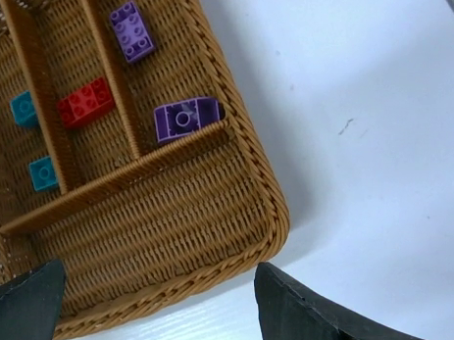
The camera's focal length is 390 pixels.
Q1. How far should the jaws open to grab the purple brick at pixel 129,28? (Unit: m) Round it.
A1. 0.03

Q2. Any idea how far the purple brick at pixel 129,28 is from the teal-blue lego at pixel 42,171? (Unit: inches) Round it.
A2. 7

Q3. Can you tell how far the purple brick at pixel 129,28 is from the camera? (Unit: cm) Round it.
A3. 41

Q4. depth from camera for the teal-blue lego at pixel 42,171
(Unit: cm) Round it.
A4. 43

